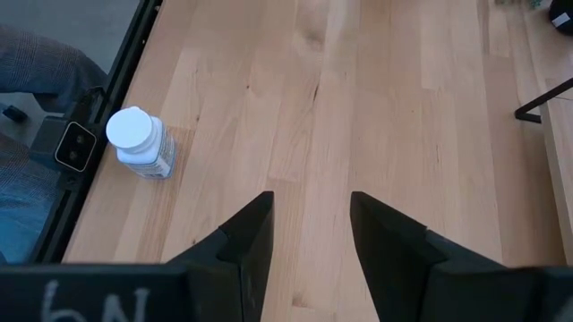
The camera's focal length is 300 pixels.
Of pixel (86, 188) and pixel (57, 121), pixel (57, 121) is higher.
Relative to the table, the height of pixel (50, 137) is 5.9 cm.
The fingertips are 22.0 cm off the table.
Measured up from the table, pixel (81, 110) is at 3.5 cm.
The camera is 32.8 cm above the table.
